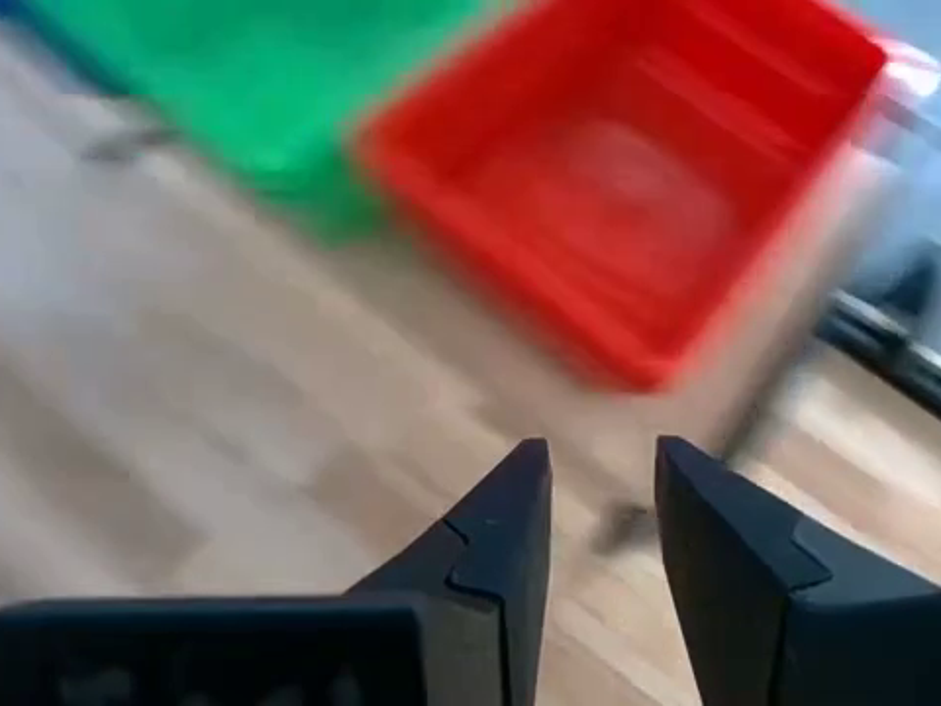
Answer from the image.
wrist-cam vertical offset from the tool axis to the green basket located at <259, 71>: up: 2.9 inches
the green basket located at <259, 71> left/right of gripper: left
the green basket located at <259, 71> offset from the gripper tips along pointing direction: 7.6 inches
